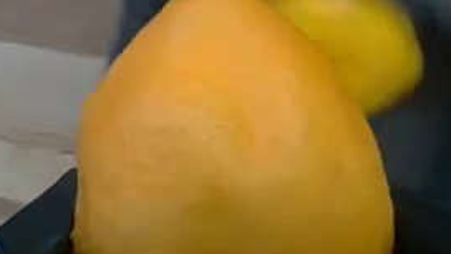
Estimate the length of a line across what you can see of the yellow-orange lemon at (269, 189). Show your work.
True size ≈ 4.6 cm
Opposite edges: (78, 189), (388, 189)
Size in the image = 388 − 78 = 310 px
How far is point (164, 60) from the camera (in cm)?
7.7
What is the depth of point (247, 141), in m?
0.07
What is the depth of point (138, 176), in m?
0.07
